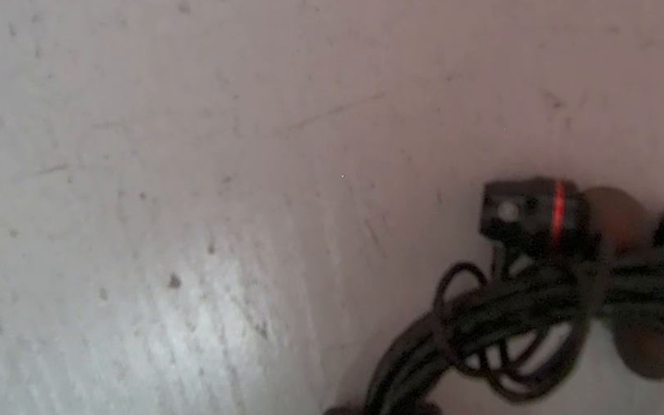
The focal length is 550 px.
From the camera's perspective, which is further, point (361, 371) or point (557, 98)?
point (361, 371)

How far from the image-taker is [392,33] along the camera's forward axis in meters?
0.08

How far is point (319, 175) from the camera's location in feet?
0.30

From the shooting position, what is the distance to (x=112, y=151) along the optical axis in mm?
95

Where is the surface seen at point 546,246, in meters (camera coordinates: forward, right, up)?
(0.085, 0.034, -0.006)

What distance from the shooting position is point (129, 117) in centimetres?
9.2

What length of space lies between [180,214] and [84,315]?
0.084 feet

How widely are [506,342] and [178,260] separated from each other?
0.06m

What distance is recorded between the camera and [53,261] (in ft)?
0.34

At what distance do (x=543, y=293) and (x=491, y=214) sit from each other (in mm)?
14

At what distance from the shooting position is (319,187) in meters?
0.09

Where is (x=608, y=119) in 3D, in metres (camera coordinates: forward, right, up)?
(0.083, 0.044, 0.013)

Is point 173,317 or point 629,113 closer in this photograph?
point 629,113

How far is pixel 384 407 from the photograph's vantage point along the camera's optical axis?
100mm

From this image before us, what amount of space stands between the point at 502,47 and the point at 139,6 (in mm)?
57

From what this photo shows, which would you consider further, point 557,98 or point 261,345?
point 261,345

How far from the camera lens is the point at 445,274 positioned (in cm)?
9.5

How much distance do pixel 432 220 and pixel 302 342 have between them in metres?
0.03

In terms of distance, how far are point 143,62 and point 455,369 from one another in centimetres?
6.9

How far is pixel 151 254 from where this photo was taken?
0.330 feet

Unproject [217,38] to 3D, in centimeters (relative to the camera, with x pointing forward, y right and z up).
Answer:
(8.6, -1.8, 2.5)
